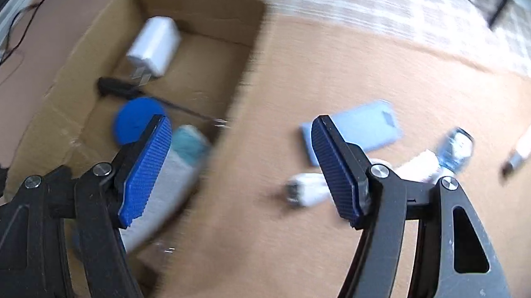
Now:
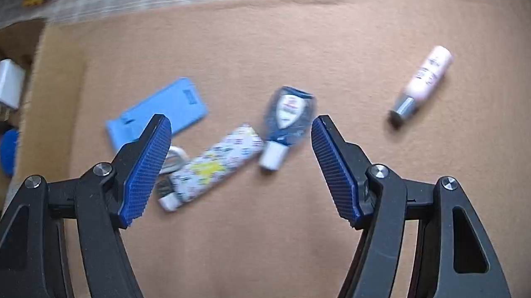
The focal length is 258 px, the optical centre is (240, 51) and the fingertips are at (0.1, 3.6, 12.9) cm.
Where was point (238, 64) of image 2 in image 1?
[424, 101]
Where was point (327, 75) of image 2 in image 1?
[475, 125]
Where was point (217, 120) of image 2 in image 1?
[405, 144]
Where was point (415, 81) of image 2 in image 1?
[519, 144]
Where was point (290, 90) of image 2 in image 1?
[463, 132]
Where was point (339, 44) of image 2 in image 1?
[483, 104]
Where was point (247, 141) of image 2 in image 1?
[431, 165]
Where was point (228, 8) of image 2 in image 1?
[417, 51]
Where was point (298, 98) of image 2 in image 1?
[469, 140]
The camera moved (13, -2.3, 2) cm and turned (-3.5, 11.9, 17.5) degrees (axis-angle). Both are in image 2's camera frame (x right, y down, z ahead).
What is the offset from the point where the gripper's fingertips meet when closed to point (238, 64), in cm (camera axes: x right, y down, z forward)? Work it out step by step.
Same point in image 1: (424, 101)
Lens distortion: too large to triangulate
Depth ~ 20.0 cm
Right of the camera = (x - centre x) * depth / focal length = (238 - 240) * 20.0 / 258 = -0.2 cm
Down from the camera = (y - centre y) * depth / focal length = (64 - 51) * 20.0 / 258 = 1.0 cm
Offset = (right, down, depth) - fingertips = (-0.2, 1.0, 20.0) - (0.1, 3.6, 12.9) = (-0.3, -2.6, 7.1) cm
Would closing now pinch that exact spot? no
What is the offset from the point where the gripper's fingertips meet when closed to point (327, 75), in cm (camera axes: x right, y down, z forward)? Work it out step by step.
Same point in image 1: (475, 125)
Lens distortion: too large to triangulate
Depth ~ 18.5 cm
Right of the camera ~ 6.5 cm
Down from the camera ~ 1.8 cm
Offset = (right, down, depth) - fingertips = (6.5, 1.8, 18.5) - (0.1, 3.6, 12.9) = (6.4, -1.8, 5.6) cm
Would closing now pinch that exact spot? no
